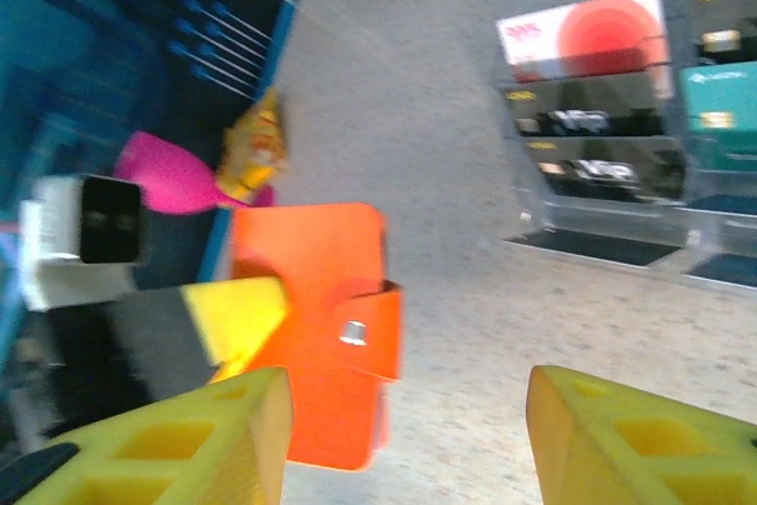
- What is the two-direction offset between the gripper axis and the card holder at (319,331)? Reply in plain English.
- It's 36 mm left and 62 mm down.
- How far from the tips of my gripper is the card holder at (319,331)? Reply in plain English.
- 115 mm away.
